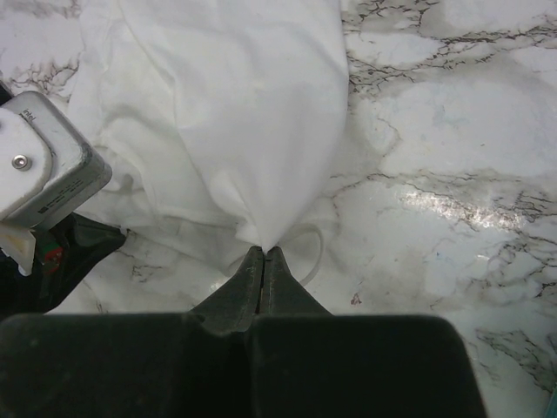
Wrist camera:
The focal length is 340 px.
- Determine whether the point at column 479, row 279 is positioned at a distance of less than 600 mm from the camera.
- yes
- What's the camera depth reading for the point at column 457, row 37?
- approximately 237 mm
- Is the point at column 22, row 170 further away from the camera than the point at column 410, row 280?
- no
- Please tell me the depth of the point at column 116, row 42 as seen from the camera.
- approximately 274 mm
